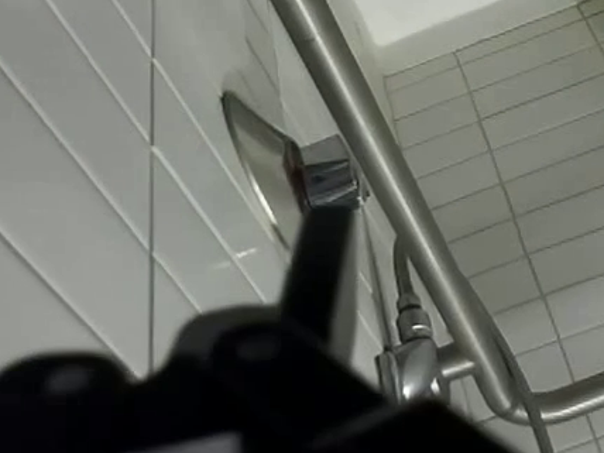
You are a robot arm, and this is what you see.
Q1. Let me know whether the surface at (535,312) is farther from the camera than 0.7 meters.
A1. Yes.

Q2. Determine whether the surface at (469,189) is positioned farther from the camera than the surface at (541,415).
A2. Yes.

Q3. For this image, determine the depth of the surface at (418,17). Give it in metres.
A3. 1.82 meters.

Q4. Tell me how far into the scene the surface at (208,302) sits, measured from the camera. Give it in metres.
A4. 0.55 meters.

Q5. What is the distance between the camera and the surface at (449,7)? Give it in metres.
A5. 1.81 meters.

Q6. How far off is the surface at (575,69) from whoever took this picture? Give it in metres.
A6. 1.64 meters.

